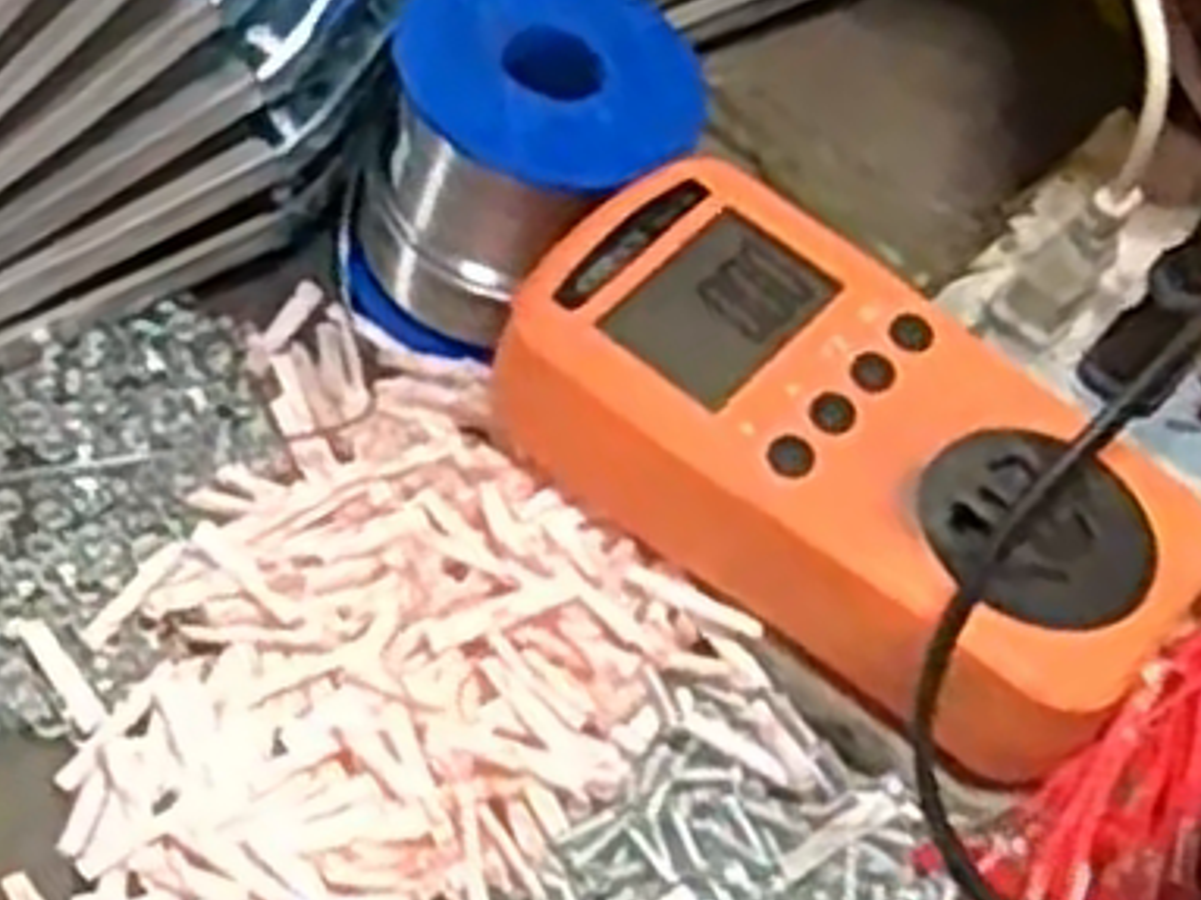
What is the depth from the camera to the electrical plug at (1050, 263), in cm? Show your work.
Edges: (1139, 188), (998, 343)
Real span parallel to the image plane ≈ 4.3 cm
Apparent span = √((1139 - 998)² + (343 - 188)²) = 210 px
Focal length ≈ 1990 px
Depth = focal length · real span / apparent span = 1990 · 4.3 / 210 = 40.7 cm
